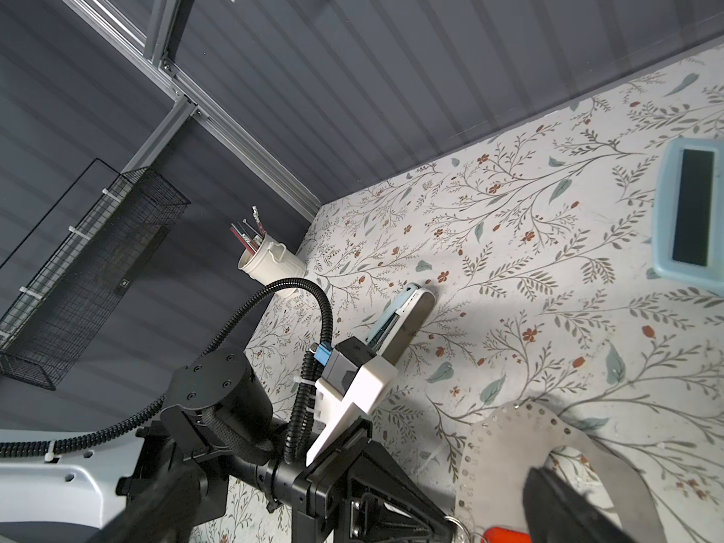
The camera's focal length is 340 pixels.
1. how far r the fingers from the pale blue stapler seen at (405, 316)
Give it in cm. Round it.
31
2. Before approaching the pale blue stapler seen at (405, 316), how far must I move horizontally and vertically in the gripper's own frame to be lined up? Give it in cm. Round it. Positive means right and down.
[6, 12]
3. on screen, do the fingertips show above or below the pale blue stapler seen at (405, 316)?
below
